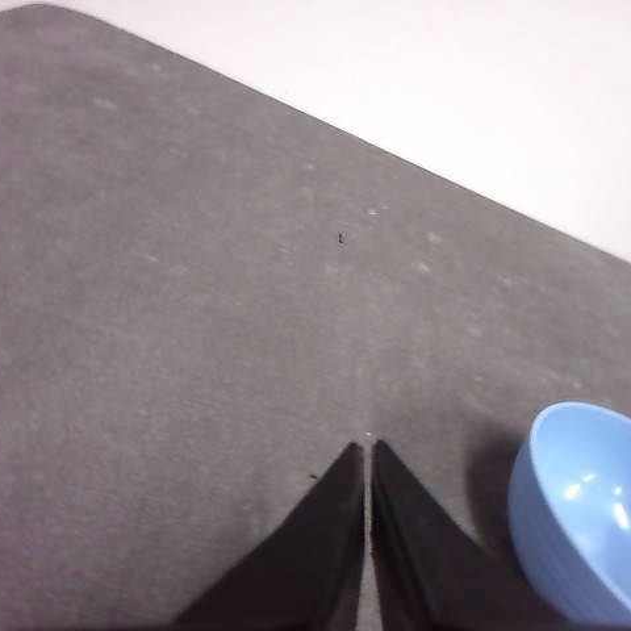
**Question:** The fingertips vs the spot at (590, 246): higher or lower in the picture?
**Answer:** Lower

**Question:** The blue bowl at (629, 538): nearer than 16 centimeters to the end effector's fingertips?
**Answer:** No

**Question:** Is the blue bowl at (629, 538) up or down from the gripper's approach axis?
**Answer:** Down

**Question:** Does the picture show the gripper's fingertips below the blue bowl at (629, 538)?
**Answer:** No

